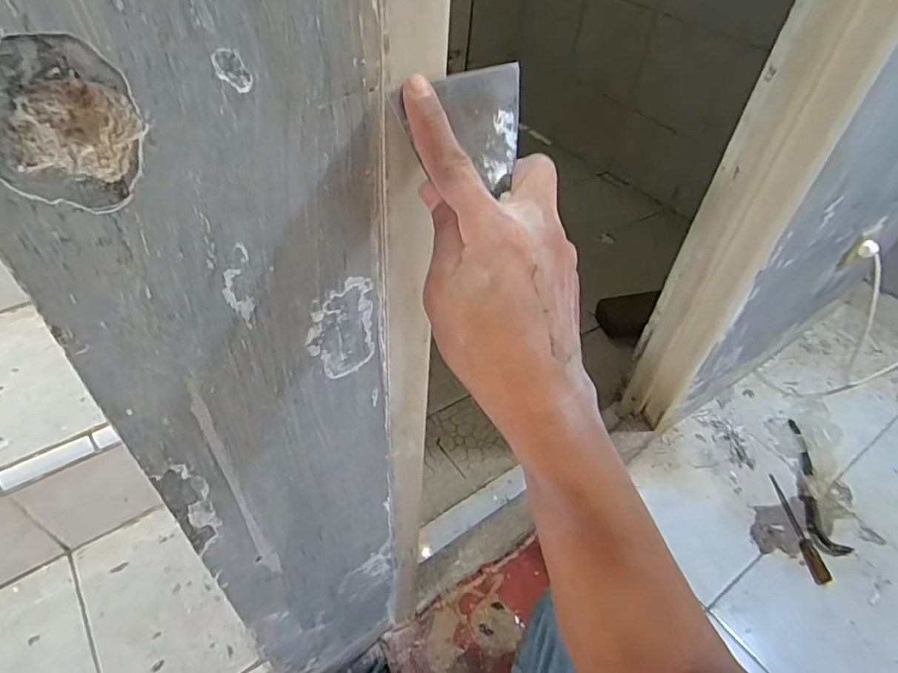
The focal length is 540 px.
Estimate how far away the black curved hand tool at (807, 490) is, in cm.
108.6
